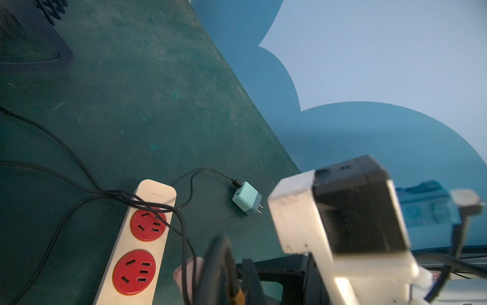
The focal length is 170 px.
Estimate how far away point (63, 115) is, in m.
0.20
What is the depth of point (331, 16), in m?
0.35
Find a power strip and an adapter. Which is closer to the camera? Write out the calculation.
Power strip: pixel (129, 280), depth: about 16.0 cm
Adapter: pixel (247, 198), depth: about 29.8 cm
Comparison: 16.0 < 29.8
Closer to the camera: power strip
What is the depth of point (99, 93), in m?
0.23
